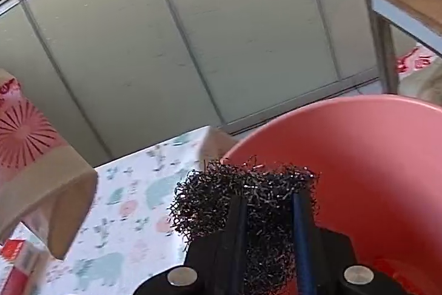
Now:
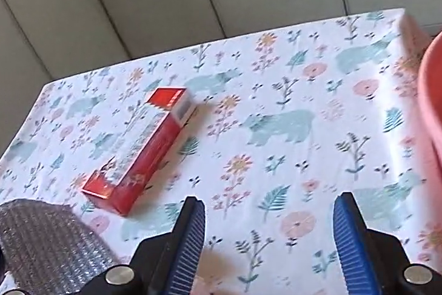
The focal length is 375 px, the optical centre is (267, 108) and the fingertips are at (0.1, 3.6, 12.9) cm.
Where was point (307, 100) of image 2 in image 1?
[119, 242]
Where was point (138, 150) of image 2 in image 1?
out of view
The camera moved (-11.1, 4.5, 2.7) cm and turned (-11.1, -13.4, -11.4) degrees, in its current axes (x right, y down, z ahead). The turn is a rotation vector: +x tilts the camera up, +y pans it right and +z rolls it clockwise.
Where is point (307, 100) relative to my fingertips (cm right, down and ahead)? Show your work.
In image 1: (119, 242)
Lens distortion: too large to triangulate
Estimated depth ≈ 33.1 cm
Right of the camera = (x − centre x) × depth / focal length = (307 − 267) × 33.1 / 375 = 3.5 cm
Down from the camera = (y − centre y) × depth / focal length = (100 − 108) × 33.1 / 375 = -0.7 cm
From the fingertips = (right, down, depth) − fingertips = (3.5, -0.7, 33.1) − (0.1, 3.6, 12.9) = (3.4, -4.3, 20.2) cm
Would the fingertips close on that exact spot? no
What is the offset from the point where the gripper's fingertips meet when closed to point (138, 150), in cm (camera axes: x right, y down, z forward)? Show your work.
In image 1: out of view, so can't triangulate
Estimated depth ≈ 30.8 cm
Right of the camera ≈ -11.2 cm
Down from the camera ≈ 3.6 cm
From the fingertips = (right, down, depth) − fingertips = (-11.2, 3.6, 30.8) − (0.1, 3.6, 12.9) = (-11.3, 0.0, 17.9) cm
Would the fingertips close on that exact spot? no
